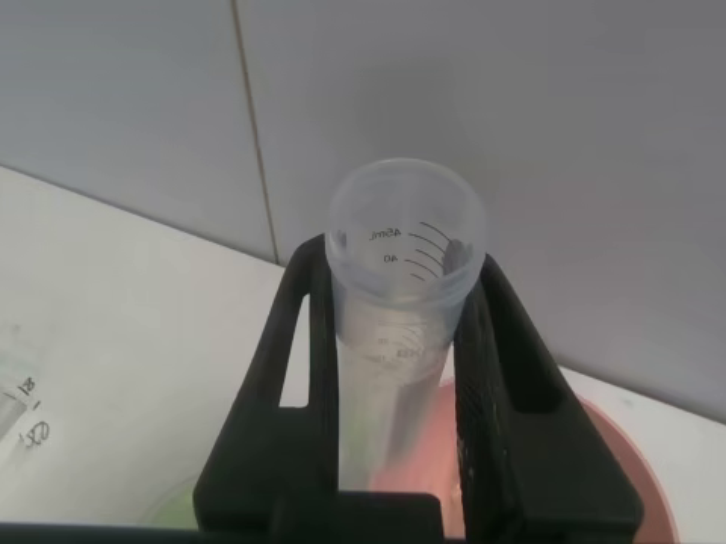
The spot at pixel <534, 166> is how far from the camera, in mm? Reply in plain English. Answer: Measured from the camera, the spot at pixel <534, 166> is 253 millimeters away.
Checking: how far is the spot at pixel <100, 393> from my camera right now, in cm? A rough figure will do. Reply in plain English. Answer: Along the camera's viewing axis, the spot at pixel <100, 393> is 34 centimeters out.
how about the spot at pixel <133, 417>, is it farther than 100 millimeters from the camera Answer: yes
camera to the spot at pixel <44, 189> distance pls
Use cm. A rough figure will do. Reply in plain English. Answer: From the viewpoint of this photo, the spot at pixel <44, 189> is 46 centimeters away.
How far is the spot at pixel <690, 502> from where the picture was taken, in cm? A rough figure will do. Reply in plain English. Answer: The spot at pixel <690, 502> is at a depth of 31 centimeters.
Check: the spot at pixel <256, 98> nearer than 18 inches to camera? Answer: yes
